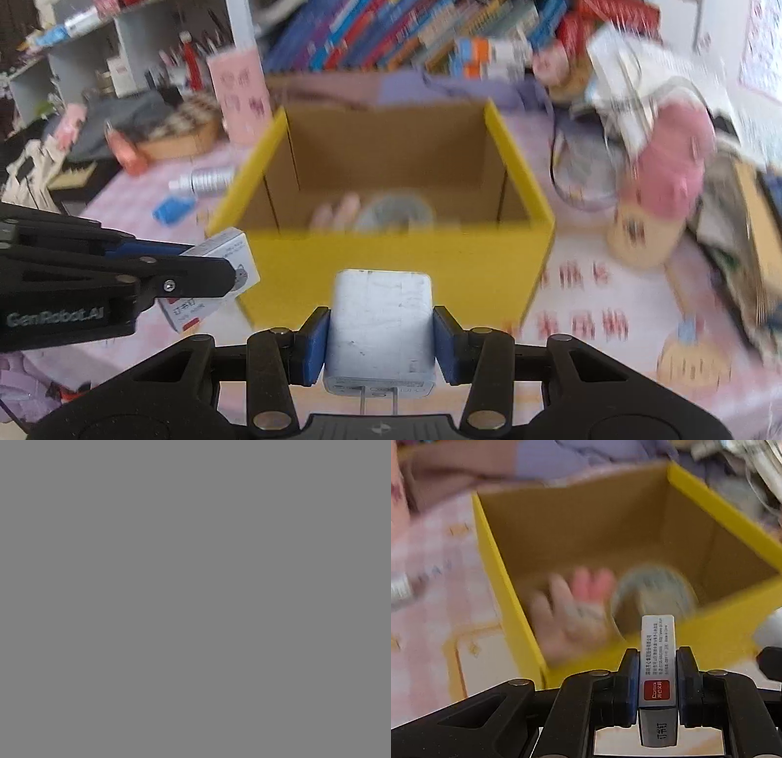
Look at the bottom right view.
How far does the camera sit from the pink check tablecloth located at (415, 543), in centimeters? 47 centimeters
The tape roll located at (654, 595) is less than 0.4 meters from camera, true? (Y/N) Y
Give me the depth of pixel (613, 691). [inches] 4 inches
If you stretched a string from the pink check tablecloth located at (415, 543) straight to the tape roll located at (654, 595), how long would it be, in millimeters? 336 millimeters
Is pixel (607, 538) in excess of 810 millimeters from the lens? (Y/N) N
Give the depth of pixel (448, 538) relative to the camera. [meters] 0.48 meters
